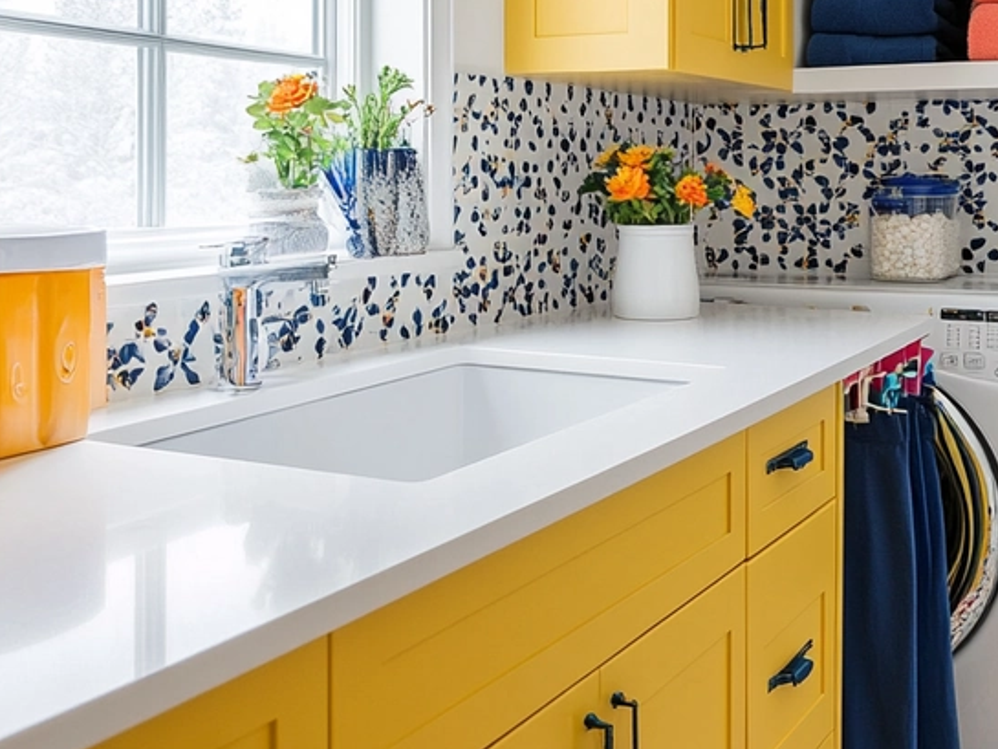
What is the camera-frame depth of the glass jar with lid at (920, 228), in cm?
285.0
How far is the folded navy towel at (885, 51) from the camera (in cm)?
280.1
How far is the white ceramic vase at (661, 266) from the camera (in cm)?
241.0
